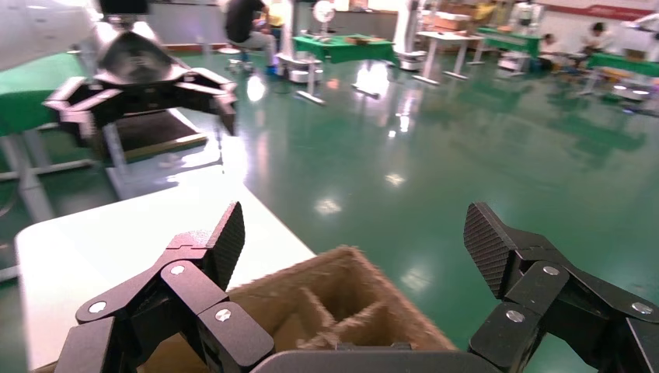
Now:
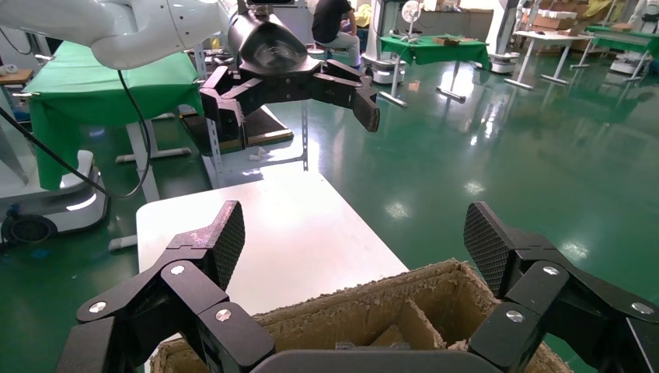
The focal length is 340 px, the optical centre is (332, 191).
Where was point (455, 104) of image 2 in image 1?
[370, 101]
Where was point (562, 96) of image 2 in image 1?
[463, 90]
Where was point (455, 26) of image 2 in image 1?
[367, 26]
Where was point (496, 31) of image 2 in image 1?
[402, 31]
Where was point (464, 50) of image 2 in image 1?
[373, 49]
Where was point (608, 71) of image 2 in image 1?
[498, 67]
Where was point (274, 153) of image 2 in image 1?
[187, 159]
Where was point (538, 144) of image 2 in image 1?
[445, 135]
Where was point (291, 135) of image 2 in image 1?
[204, 139]
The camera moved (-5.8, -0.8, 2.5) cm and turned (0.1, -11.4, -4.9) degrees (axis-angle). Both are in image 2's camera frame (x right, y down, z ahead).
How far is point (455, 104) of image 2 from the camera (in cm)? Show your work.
Same point in image 1: (370, 101)
Lens distortion: small
Without the rotation = (370, 101) rotated by (-0.1, 11.4, 4.9) degrees = (449, 104)
Parallax in x = 449 - 455 = -6 px, too small to triangulate
Estimated depth ≈ 402.1 cm
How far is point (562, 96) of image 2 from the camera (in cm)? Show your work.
Same point in image 1: (463, 90)
Lens distortion: small
Without the rotation = (463, 90) rotated by (-0.1, 11.4, 4.9) degrees = (558, 96)
Parallax in x = 558 - 562 = -4 px, too small to triangulate
Estimated depth ≈ 438.8 cm
